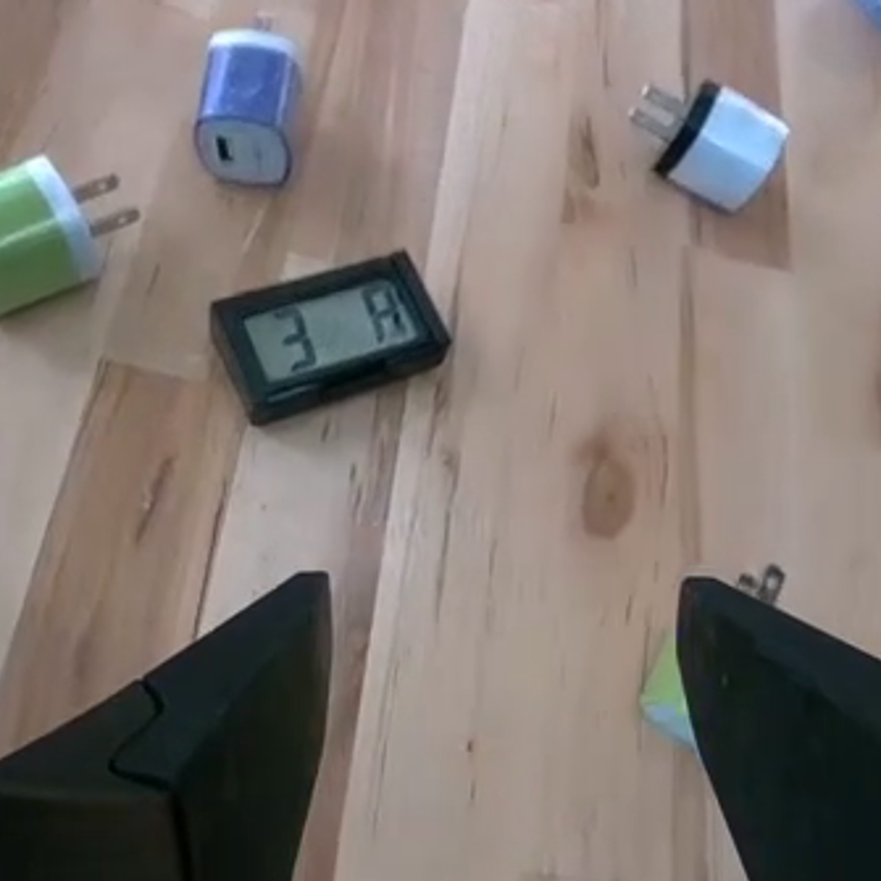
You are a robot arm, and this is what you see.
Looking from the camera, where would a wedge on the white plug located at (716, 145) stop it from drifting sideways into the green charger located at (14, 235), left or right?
left
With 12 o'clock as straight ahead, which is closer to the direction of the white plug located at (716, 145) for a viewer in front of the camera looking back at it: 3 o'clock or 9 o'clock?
9 o'clock
